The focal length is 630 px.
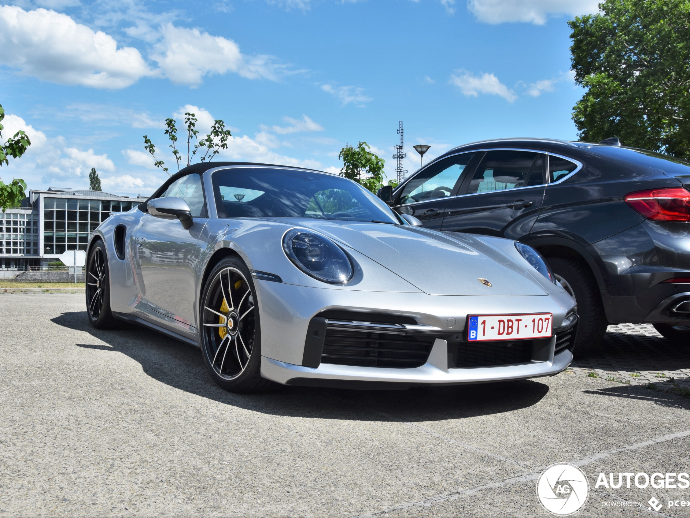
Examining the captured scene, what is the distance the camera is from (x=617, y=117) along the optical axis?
1014 inches

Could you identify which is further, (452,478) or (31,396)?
(31,396)

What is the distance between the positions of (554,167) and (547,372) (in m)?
2.05

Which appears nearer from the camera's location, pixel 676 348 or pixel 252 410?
pixel 252 410

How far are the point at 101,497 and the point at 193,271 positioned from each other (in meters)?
1.94

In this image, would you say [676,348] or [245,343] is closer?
[245,343]

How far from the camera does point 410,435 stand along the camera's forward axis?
2588 millimetres

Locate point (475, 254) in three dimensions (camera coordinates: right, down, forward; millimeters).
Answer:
(703, -25, 3392)

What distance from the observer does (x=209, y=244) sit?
11.6ft

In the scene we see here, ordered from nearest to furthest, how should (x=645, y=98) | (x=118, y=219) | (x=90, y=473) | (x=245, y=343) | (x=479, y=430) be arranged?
(x=90, y=473), (x=479, y=430), (x=245, y=343), (x=118, y=219), (x=645, y=98)

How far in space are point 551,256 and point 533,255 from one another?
812 mm

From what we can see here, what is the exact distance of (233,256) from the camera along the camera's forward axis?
331 cm

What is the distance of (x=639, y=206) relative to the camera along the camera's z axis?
391 cm

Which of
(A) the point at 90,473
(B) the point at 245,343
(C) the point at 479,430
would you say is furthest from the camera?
(B) the point at 245,343

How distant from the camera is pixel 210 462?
2.18 m

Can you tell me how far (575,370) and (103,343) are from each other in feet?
11.0

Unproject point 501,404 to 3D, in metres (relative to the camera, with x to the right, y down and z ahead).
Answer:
(0.79, 0.73, 3.16)

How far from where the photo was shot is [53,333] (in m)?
5.07

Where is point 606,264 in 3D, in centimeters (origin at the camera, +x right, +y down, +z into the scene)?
(167, 3, 402)

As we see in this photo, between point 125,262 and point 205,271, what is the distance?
1531 millimetres

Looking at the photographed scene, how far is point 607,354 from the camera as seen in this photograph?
4.83 meters

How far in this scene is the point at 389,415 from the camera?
2.91m

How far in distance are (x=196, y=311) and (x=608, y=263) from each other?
258cm
